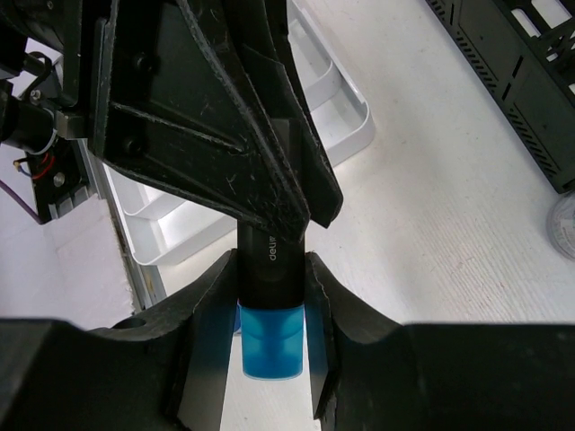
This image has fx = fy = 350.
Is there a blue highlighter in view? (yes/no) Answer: yes
